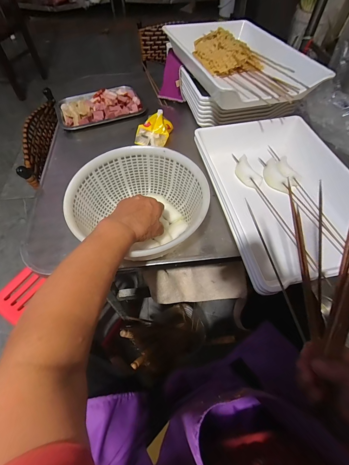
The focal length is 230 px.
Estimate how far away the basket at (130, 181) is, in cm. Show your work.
Endpoints: (62, 204), (209, 204)
Actual span ≈ 27.9 cm
Span in the image = 209 − 62 = 147 px
Depth = focal length × actual span / span in the image = 230 × 27.9 / 147 = 43.7 cm
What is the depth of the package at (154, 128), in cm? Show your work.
Endpoints: (137, 128), (173, 128)
Actual span ≈ 9.7 cm
Span in the image = 173 − 137 = 36 px
Depth = focal length × actual span / span in the image = 230 × 9.7 / 36 = 62.0 cm
